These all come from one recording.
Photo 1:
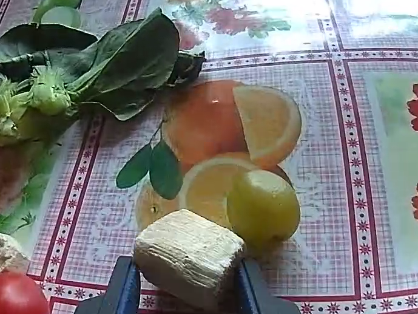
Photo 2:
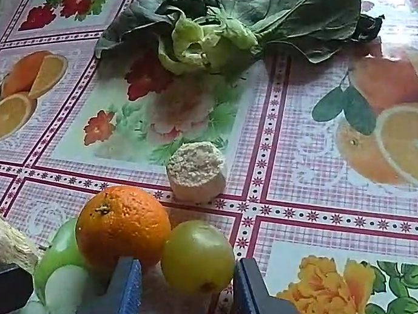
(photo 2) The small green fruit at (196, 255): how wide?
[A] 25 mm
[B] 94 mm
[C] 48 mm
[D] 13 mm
[A]
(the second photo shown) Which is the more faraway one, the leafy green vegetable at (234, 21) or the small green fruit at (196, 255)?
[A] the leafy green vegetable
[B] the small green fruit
[A]
